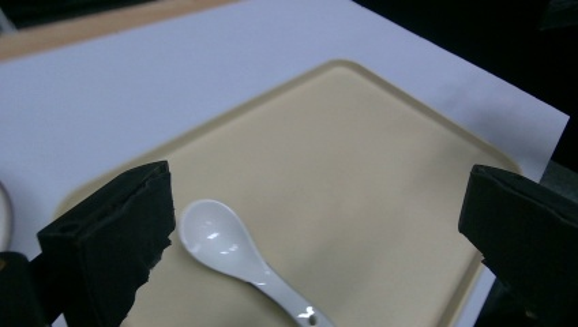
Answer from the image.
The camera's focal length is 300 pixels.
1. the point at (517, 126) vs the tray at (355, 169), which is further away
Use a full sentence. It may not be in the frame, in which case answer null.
Of the point at (517, 126) and the tray at (355, 169), the more distant from the viewpoint is the point at (517, 126).
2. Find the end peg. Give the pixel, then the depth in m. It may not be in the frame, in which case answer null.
null
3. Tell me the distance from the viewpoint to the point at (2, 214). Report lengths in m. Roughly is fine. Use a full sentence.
Relative to the camera, the point at (2, 214) sits at a depth of 0.20 meters.
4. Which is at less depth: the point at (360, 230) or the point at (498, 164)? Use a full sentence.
Between the point at (360, 230) and the point at (498, 164), the one that comes first in depth is the point at (360, 230).
